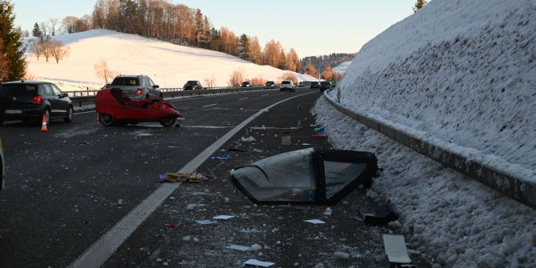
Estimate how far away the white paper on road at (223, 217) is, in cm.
512.1
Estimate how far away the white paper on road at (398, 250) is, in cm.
407.0
